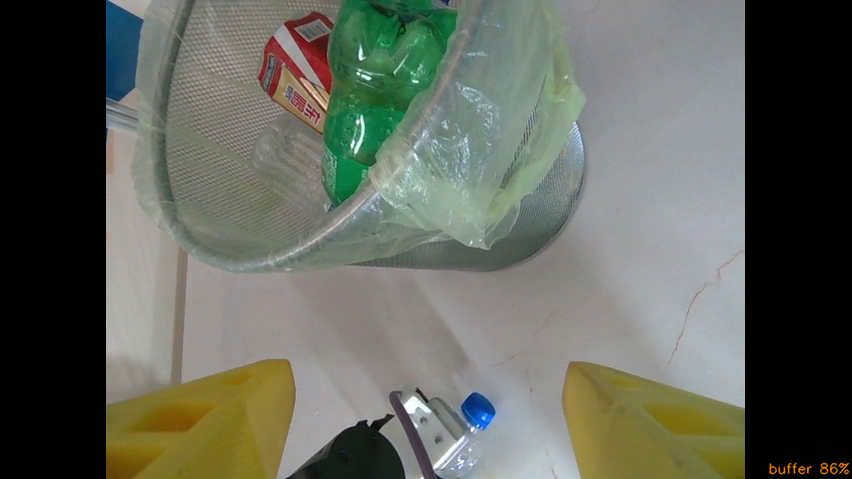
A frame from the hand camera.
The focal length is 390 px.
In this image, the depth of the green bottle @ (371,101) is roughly 17.4 centimeters.
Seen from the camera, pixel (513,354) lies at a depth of 39.2 centimeters.
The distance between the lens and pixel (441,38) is 16.0 centimeters.
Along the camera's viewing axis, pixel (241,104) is 32.1 centimeters out.
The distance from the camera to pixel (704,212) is 32.3 centimeters.
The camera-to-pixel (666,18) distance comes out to 36.3 centimeters.
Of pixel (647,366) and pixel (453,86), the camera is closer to pixel (453,86).
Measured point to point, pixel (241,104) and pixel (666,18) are 39.1 centimeters apart.
